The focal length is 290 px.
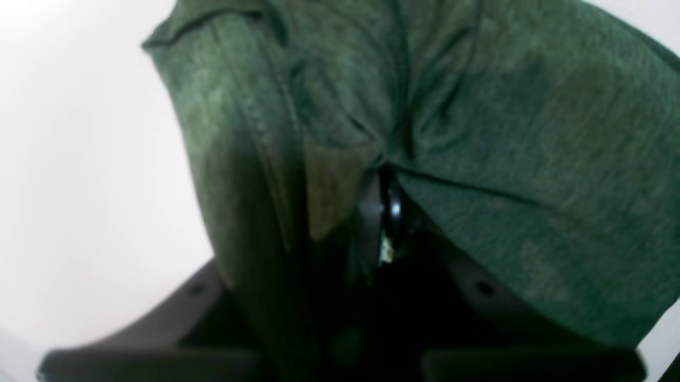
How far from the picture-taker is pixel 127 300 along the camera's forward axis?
0.558ft

